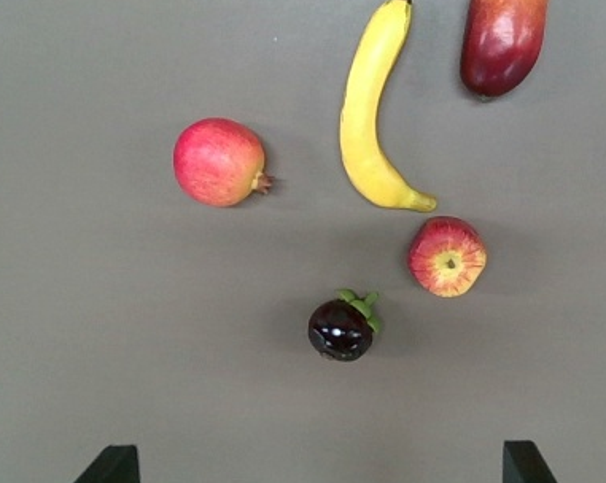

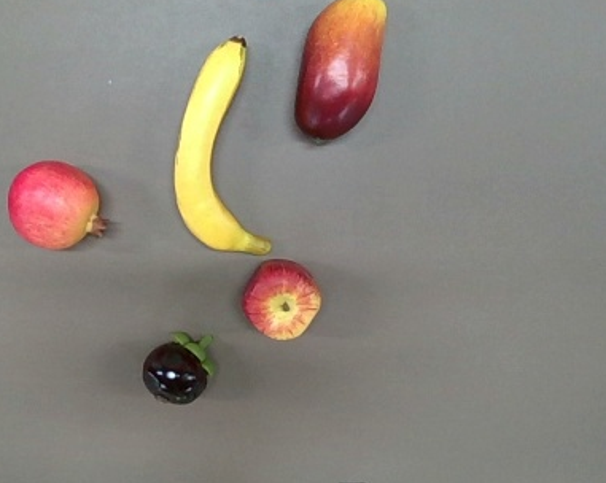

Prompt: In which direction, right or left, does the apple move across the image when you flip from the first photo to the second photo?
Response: left

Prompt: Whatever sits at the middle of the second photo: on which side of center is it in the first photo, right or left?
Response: right

